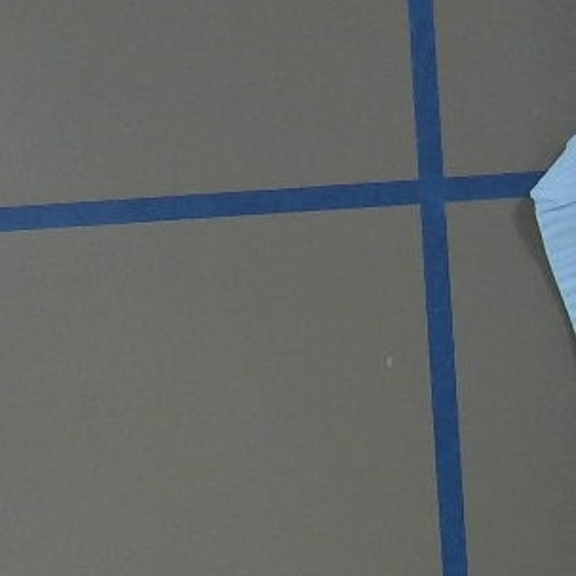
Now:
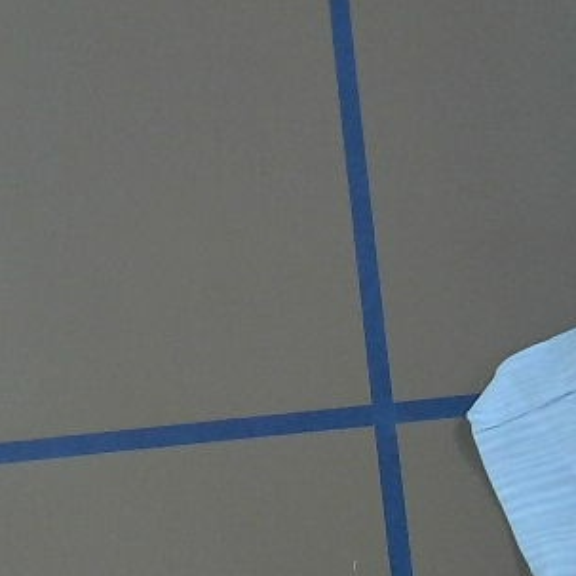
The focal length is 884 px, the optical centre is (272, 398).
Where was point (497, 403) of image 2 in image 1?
[566, 181]
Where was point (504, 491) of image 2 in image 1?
[568, 282]
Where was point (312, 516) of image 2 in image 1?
[344, 304]
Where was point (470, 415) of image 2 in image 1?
[534, 193]
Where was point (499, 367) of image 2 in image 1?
[570, 140]
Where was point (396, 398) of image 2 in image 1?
[447, 173]
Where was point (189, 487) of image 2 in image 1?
[202, 267]
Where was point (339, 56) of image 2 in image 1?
out of view
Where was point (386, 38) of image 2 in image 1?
out of view
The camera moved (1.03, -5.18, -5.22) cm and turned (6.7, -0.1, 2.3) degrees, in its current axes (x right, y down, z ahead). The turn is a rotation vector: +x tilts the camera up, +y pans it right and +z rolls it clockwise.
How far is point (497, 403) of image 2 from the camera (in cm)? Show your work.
Match in image 1: (566, 181)
Lens distortion: small
With the camera's turn undone = (566, 181) rotated by (-6.7, 0.1, -2.3) degrees = (554, 277)
Disparity in y = 277 - 403 = -126 px
Pixels from centre = 277 - 398 = -121 px
Depth = (focal length × move down - pixels from centre × move ahead) / disparity = (884 × (-5.18) - (-121) × (-5.22)) / (-126) = (-4579.12 - 631.62) / (-126) = -5210.74 / (-126) = 41.4 cm
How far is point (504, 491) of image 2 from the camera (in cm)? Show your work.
Match in image 1: (568, 282)
Lens distortion: small
With the camera's turn undone = (568, 282) rotated by (-6.7, 0.1, -2.3) degrees = (564, 374)
Disparity in y = 374 - 491 = -117 px
Pixels from centre = 374 - 398 = -24 px
Depth = (focal length × move down - pixels from centre × move ahead) / disparity = (884 × (-5.18) - (-24) × (-5.22)) / (-117) = (-4579.12 - 125.28) / (-117) = -4704.4 / (-117) = 40.2 cm
